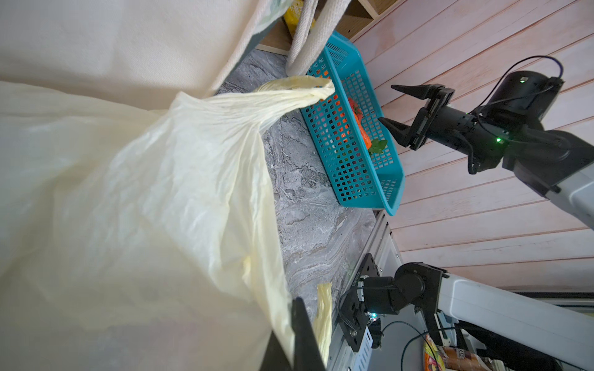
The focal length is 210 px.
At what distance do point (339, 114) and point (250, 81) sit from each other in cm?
16.5

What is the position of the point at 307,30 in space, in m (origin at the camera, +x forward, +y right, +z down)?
(0.182, 0.014, -0.132)

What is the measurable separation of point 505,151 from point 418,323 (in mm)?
551

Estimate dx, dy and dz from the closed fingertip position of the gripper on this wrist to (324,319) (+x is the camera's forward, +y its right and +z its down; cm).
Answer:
(0.7, 1.7, 0.8)

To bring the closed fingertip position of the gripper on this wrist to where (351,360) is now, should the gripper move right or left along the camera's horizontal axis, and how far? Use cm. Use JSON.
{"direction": "right", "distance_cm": 10.5}

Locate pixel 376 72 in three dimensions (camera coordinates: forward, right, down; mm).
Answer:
(580, 240, -309)

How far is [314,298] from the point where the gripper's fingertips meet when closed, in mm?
258

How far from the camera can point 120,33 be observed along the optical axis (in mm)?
111

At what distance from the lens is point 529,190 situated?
0.486 m

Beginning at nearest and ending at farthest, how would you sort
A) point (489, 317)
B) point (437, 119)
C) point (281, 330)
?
point (281, 330) → point (489, 317) → point (437, 119)

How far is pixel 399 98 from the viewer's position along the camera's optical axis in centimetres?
56.8

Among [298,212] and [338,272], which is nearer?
[298,212]

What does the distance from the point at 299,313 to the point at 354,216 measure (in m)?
0.454

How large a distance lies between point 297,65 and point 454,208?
0.603m

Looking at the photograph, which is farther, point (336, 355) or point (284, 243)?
point (336, 355)

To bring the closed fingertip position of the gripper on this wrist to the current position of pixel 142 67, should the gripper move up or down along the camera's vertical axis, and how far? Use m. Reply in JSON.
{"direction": "up", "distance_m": 0.121}

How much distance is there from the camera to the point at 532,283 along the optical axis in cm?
53.1

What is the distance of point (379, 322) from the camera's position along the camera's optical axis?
17.85 inches

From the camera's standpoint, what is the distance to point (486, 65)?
0.465m

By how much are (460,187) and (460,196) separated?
2.4 cm

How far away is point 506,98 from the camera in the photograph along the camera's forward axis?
317mm

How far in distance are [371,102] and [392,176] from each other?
0.197 meters

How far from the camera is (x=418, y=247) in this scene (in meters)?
0.660

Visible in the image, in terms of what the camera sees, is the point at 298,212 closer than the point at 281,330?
No

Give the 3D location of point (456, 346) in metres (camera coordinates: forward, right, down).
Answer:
(0.812, 0.648, 0.566)

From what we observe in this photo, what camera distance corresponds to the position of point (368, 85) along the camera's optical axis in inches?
21.62

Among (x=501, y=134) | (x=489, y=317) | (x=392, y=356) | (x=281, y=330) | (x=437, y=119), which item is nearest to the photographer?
(x=281, y=330)
